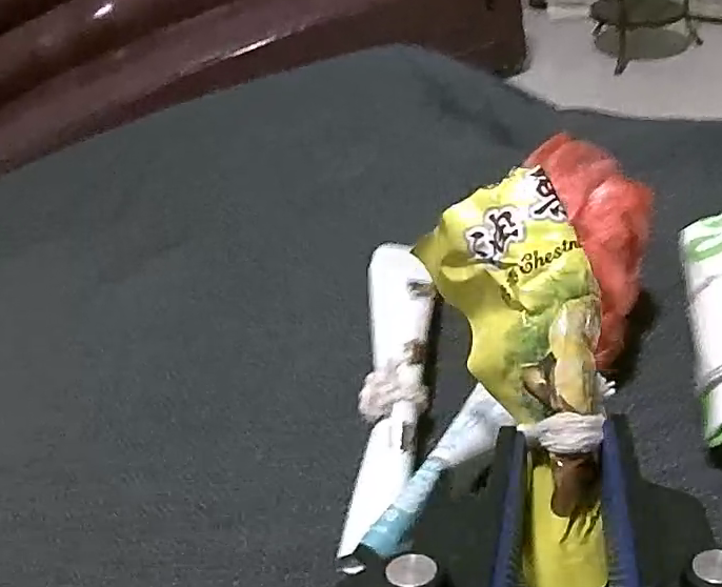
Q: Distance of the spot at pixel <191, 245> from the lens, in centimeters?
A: about 31 centimeters
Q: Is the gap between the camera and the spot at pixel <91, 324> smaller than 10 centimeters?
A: nope
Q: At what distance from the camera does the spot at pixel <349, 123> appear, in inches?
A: about 15 inches
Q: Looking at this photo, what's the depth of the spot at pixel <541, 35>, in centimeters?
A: about 189 centimeters
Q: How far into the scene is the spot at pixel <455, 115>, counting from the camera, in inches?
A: about 15 inches
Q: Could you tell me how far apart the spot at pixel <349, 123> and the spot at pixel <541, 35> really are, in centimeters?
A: about 175 centimeters
